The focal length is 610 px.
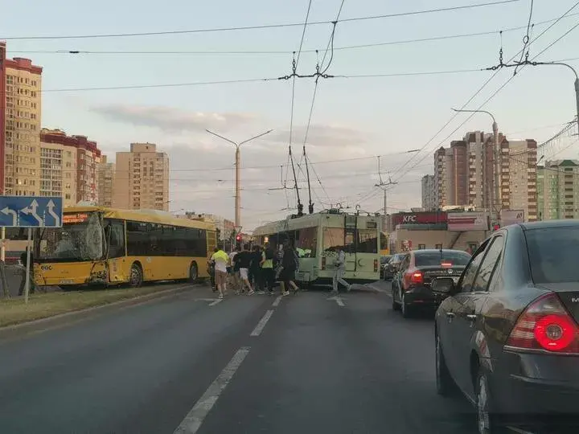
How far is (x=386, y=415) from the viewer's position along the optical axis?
5.43m

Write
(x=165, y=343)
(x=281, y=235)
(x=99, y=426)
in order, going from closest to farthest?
(x=99, y=426) < (x=165, y=343) < (x=281, y=235)

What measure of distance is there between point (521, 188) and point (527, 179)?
2585 millimetres

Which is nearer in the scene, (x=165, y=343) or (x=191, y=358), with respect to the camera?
(x=191, y=358)

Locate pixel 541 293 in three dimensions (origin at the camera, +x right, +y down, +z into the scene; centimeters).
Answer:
(142, 43, 346)

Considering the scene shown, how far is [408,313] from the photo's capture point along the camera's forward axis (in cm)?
1381

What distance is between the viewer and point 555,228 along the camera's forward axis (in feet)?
14.2

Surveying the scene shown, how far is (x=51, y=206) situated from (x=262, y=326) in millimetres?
7051

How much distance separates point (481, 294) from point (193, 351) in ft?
18.6

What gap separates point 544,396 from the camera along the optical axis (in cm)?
332

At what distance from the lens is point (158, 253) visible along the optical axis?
26.9 m

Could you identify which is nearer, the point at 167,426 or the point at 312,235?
the point at 167,426

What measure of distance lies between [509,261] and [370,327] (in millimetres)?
8362

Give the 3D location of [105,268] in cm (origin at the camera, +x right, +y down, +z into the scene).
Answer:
(-675, 191, 2256)

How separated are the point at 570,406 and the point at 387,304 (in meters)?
15.2

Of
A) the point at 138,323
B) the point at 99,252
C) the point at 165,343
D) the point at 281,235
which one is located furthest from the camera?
the point at 281,235

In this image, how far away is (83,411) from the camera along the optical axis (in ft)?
18.4

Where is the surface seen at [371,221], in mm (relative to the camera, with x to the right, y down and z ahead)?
(3491, 189, 26266)

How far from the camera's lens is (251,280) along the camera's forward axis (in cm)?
2914

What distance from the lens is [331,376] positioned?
725cm

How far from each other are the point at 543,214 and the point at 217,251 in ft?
153

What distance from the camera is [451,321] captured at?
17.1 ft

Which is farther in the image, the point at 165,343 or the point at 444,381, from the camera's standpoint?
the point at 165,343
